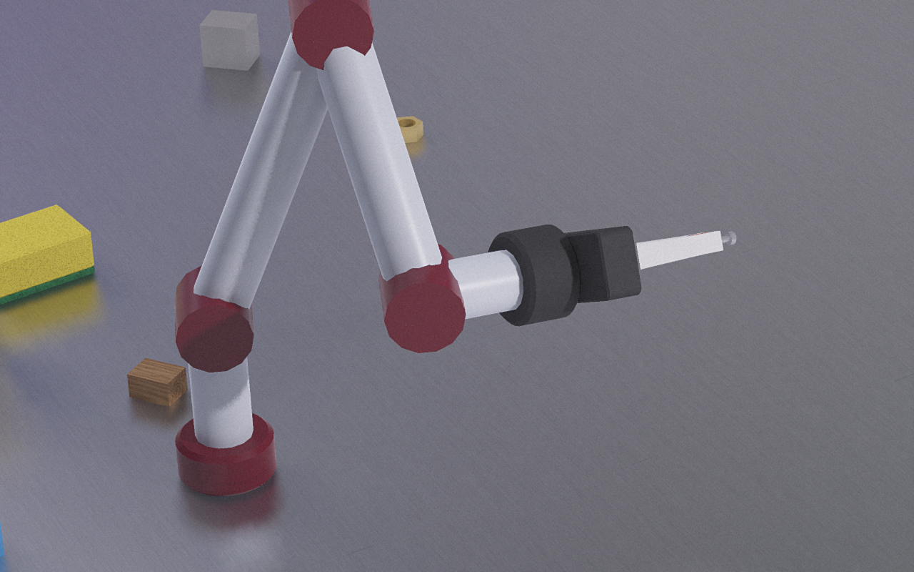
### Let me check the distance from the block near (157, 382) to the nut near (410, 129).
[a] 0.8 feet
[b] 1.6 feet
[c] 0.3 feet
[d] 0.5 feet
b

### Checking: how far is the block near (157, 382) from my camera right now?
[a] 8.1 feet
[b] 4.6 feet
a

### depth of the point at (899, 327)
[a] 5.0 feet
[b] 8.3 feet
b

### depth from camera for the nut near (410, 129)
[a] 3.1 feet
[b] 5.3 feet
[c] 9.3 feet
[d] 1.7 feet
c

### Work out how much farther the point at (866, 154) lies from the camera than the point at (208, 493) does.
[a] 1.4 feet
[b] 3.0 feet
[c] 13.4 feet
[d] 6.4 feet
a

